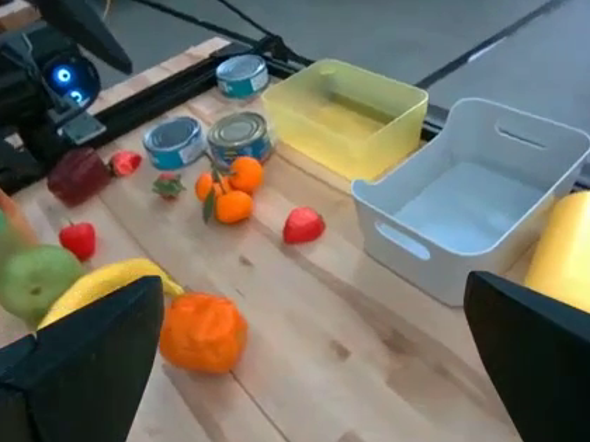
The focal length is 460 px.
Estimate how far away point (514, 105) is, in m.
2.083
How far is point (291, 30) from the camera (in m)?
3.131
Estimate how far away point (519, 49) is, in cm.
242.9
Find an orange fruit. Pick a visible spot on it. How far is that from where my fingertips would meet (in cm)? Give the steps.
Where the fingertips would meet: pixel (327, 299), depth ≈ 10.9 cm
Orange fruit: pixel (235, 202), depth ≈ 50.9 cm
Ahead = object depth - fingertip depth = 50.9 - 10.9 = 40.0 cm
Right of the fingertips ≈ -6.3 cm
Down from the fingertips ≈ -3.9 cm
Straight-line distance = √(ahead² + right² + down²) = √(40.0² + (-6.3)² + (-3.9)²) = 40.7 cm
